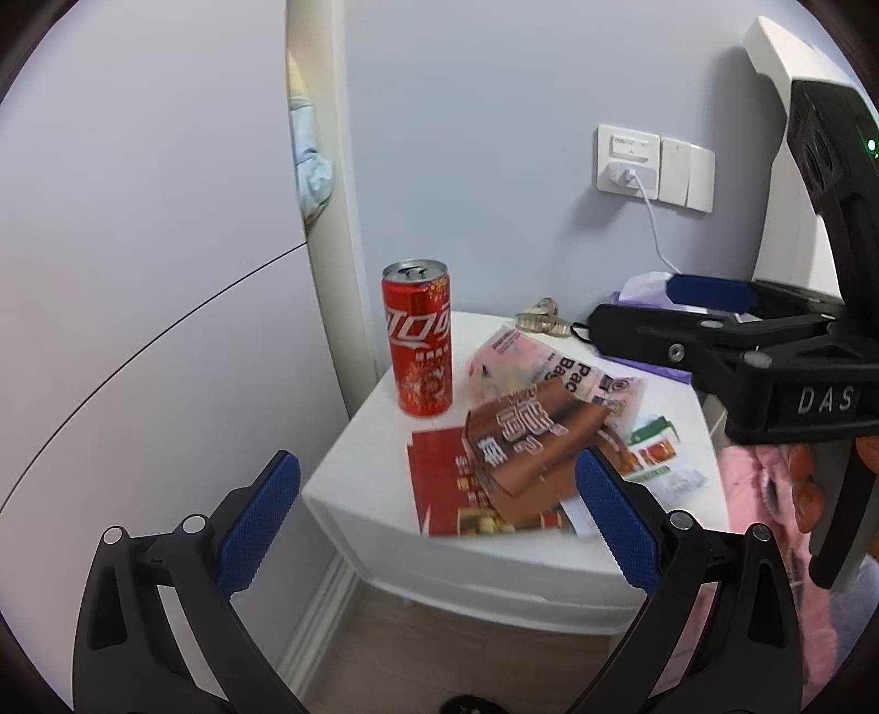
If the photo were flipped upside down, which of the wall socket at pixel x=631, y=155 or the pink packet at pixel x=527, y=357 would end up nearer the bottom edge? the wall socket
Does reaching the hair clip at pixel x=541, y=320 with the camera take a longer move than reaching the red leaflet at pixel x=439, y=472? yes
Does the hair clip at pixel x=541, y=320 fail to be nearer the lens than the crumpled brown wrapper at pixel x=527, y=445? yes
